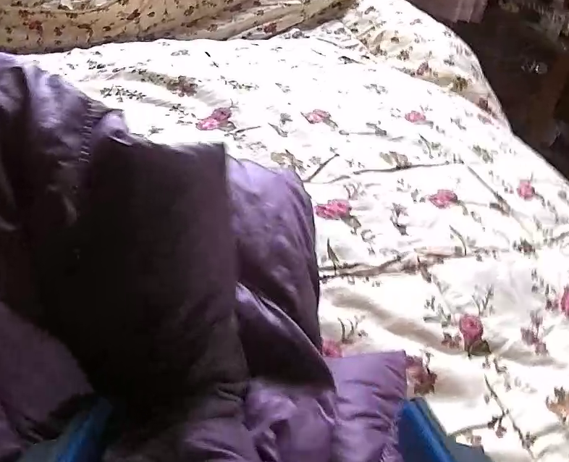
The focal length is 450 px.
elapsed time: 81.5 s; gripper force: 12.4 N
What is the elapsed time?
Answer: 81.5 s
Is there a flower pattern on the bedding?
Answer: Yes, the bedding has a flower pattern.
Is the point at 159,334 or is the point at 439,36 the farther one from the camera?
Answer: the point at 439,36
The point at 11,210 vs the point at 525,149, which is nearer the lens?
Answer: the point at 11,210
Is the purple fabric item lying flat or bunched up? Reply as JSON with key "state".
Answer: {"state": "bunched up"}
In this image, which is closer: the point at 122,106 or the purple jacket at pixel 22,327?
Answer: the purple jacket at pixel 22,327
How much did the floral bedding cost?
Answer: Can't tell from the photo.
